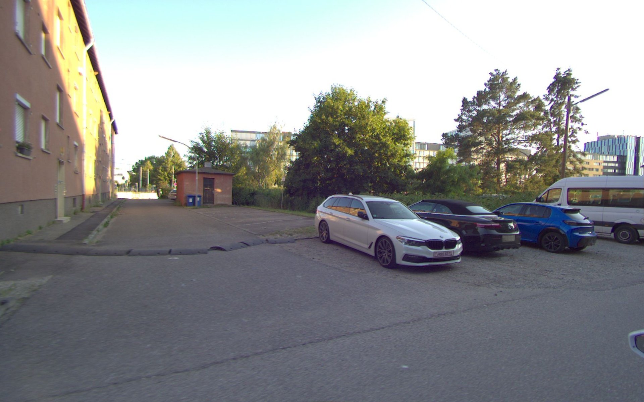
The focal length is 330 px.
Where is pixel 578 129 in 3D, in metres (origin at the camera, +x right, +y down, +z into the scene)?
(33.93, -9.46, 44.17)

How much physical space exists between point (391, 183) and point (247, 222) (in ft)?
56.8

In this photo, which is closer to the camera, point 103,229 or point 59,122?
point 103,229

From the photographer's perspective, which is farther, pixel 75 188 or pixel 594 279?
pixel 75 188

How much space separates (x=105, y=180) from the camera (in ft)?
117

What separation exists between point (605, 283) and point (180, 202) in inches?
1135

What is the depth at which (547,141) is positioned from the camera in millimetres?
40841

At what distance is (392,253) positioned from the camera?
274 inches

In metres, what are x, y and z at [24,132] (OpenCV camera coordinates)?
(-8.13, -1.86, 8.95)

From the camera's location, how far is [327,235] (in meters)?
9.64

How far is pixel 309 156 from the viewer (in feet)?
92.7

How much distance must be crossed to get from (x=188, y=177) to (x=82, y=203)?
10736 mm

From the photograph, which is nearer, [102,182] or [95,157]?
[95,157]

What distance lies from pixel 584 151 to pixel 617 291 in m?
49.4

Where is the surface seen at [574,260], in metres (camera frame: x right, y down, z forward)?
(6.55, 1.43, 8.67)

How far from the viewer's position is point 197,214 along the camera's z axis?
58.2ft

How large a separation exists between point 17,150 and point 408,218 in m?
9.86

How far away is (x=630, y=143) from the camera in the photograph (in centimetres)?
2408

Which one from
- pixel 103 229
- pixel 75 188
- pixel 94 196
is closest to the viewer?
pixel 103 229

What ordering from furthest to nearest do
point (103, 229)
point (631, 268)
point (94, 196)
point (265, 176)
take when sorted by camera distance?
point (265, 176) → point (94, 196) → point (103, 229) → point (631, 268)

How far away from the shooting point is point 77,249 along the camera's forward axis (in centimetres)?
738

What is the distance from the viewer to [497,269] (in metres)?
7.22

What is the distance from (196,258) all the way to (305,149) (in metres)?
22.0
